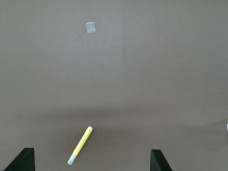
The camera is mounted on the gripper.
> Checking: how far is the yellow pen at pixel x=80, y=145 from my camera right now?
Looks like 587 millimetres.
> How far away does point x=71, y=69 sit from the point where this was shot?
About 570 millimetres from the camera.
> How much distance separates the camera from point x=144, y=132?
Point x=144, y=132 sits about 608 millimetres away.
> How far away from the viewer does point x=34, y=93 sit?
I'd estimate 569 millimetres.
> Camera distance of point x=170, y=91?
Its depth is about 600 millimetres.
